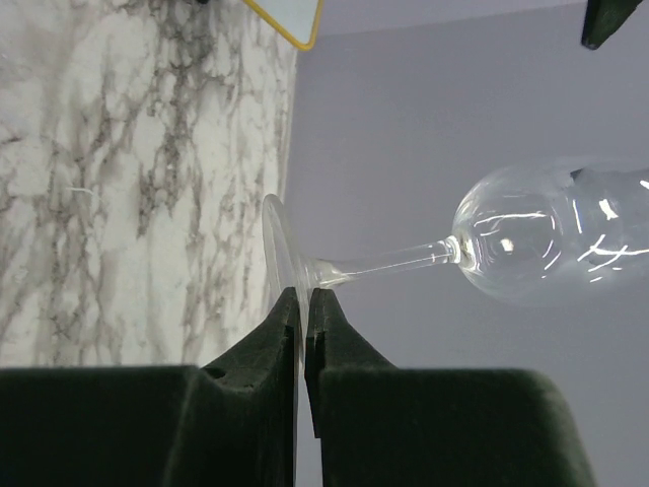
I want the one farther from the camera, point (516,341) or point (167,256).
Point (516,341)
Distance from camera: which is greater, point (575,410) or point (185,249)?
Point (575,410)
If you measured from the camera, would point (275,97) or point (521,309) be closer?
Point (521,309)
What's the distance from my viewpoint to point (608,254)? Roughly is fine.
0.18 m
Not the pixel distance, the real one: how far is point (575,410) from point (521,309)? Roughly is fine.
0.15 m
